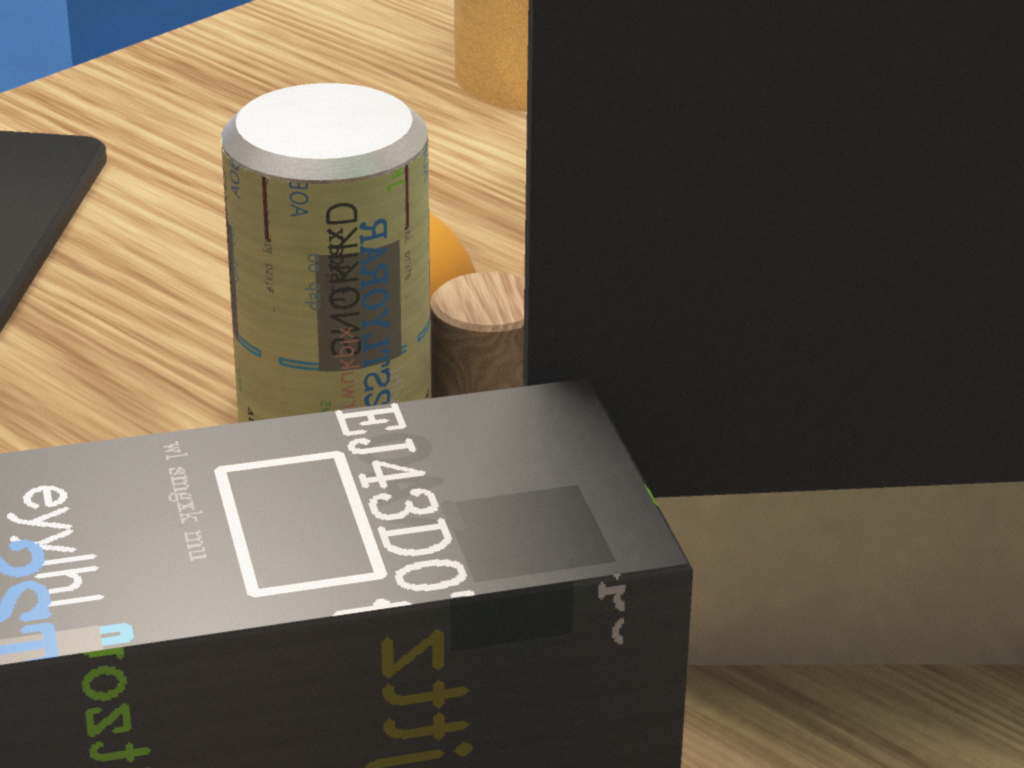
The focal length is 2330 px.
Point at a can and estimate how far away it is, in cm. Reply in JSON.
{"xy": [327, 251], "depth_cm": 58.6}
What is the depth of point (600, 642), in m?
0.389
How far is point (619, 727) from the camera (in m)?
0.400
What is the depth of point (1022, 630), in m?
0.617
